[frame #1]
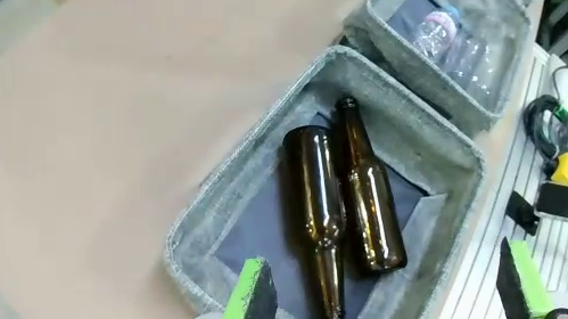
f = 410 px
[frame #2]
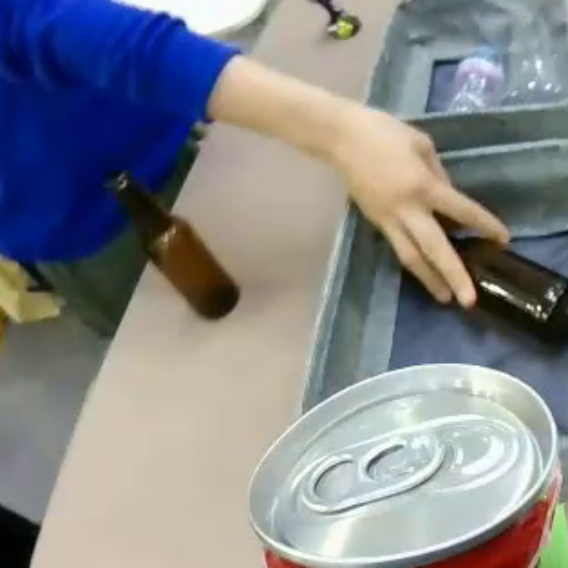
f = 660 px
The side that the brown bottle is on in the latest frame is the left.
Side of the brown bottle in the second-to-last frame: right.
